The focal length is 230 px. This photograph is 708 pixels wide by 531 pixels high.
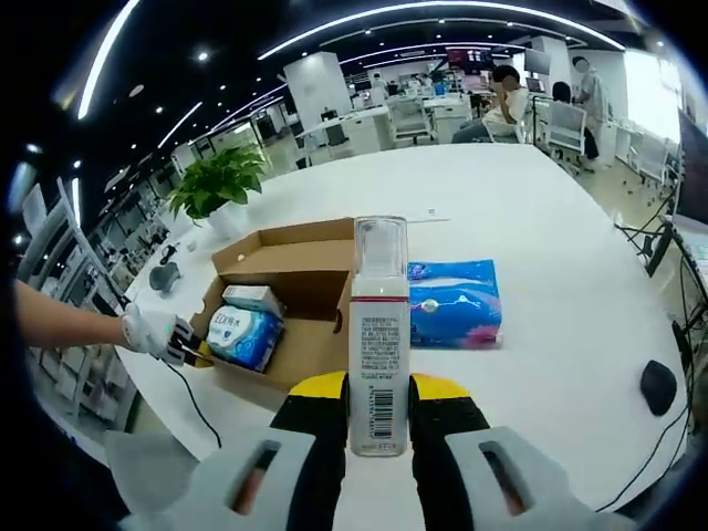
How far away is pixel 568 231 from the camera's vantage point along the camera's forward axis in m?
0.352

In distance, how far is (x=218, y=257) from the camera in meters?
0.381

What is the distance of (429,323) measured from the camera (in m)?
0.259

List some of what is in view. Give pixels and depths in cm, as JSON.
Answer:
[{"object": "white pump bottle", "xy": [378, 343], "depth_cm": 9.6}]

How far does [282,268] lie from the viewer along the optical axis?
339 millimetres

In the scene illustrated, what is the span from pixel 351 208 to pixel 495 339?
48.1cm

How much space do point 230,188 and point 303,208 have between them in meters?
0.251

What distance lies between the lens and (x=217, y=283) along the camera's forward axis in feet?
1.211

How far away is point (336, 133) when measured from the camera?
360.8 centimetres

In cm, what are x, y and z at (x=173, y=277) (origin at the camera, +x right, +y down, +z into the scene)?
(-69.7, 2.4, 59.8)

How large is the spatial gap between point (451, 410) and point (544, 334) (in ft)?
0.875

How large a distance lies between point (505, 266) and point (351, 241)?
0.273 metres

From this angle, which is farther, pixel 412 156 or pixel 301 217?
pixel 412 156

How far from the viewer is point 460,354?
0.864 feet

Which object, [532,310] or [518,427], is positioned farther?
[532,310]

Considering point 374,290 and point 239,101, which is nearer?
point 374,290

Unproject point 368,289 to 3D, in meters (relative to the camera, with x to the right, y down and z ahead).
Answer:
(-0.001, 0.008, 0.101)

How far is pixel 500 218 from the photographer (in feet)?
1.415
